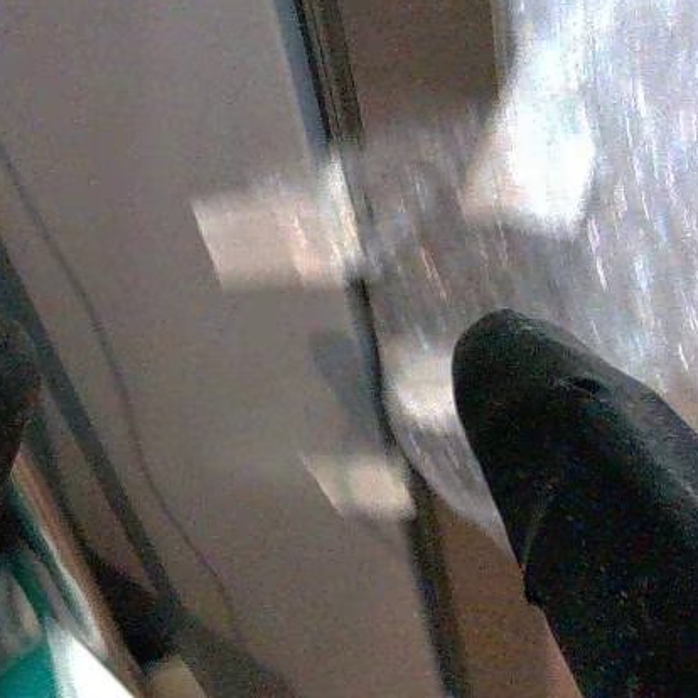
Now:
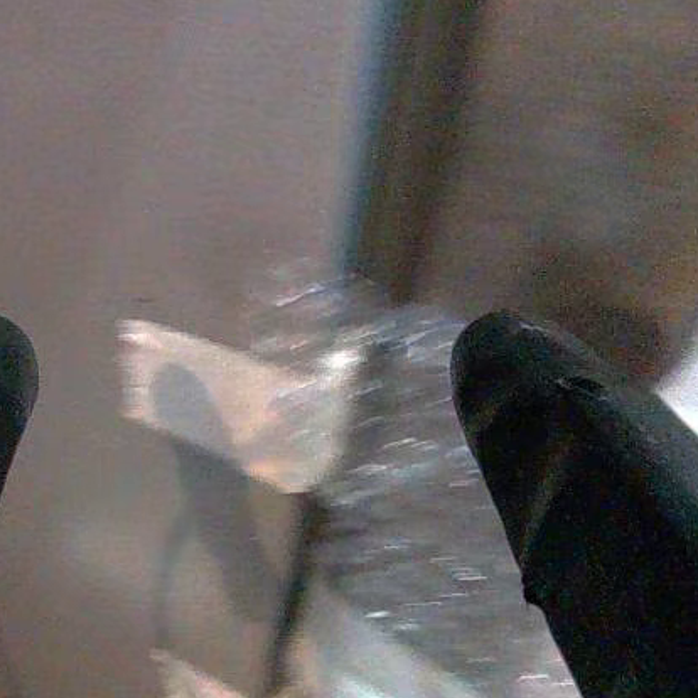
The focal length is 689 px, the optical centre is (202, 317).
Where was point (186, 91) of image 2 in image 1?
[112, 89]
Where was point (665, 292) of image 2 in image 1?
[409, 85]
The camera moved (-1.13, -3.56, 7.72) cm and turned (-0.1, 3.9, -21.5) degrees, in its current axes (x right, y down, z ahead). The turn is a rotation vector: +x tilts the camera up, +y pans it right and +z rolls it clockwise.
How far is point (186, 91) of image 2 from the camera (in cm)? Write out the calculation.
Same point in image 1: (112, 89)
Lens distortion: small
Corrected for the turn = (112, 89) rotated by (0.1, -3.9, 21.5) degrees = (156, 60)
Shift in y = 60 - 91 = -31 px
Pixels from centre = 60 - 317 = -257 px
Depth = (focal length * move down - pixels from centre * move ahead) / shift = (689 * (-3.56) - (-257) * 7.72) / (-31) = (-2452.84 - (-1984.04)) / (-31) = -468.8 / (-31) = 15.1 cm
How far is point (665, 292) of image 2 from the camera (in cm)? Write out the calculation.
Same point in image 1: (409, 85)
Lens distortion: small
Corrected for the turn = (409, 85) rotated by (0.1, -3.9, 21.5) degrees = (429, 170)
Shift in x = 429 - 665 = -236 px
Pixels from centre = 429 - 202 = 227 px
Depth = (focal length * move right - pixels from centre * move ahead) / shift = (689 * (-1.13) - 227 * 7.72) / (-236) = (-778.57 - 1752.44) / (-236) = -2531.01 / (-236) = 10.7 cm
